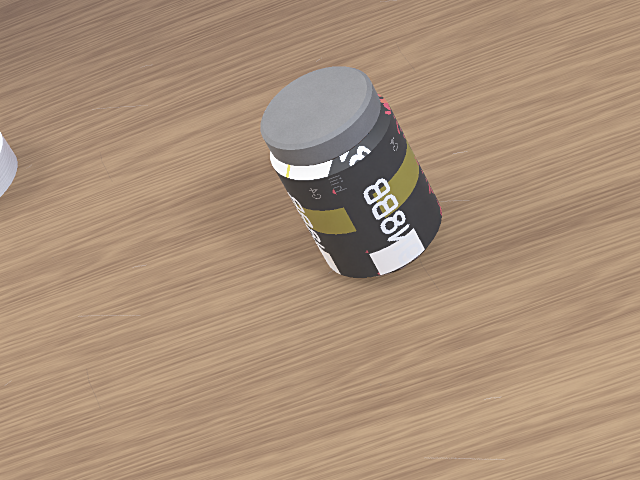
how far between the jar seen at 350,172 and the point at 307,68
Answer in centimetres. Tell me briefly.
Roughly 23 centimetres in a straight line.

what depth is the point at 365,121 at
Answer in centimetres. Answer in a sentence.
The camera is 115 centimetres from the point at 365,121.

Which is the more faraway one, the point at 257,134 or the point at 385,130? Answer in a sentence.
My answer is the point at 257,134.

From the camera's viewpoint, is the point at 218,114 closer in than the jar seen at 350,172? True or false?
False

Based on this photo, what's the distance between the point at 365,121 and the point at 257,134? Answer in centimetres. Answer in a sentence.
That's roughly 20 centimetres.

